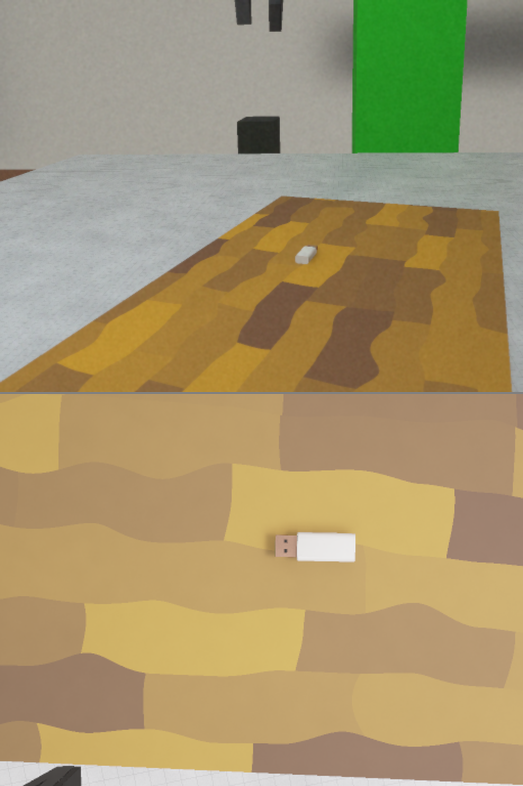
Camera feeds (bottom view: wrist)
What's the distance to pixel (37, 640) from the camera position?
16.0in
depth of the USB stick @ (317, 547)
15.3in
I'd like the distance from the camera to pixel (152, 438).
15.7in
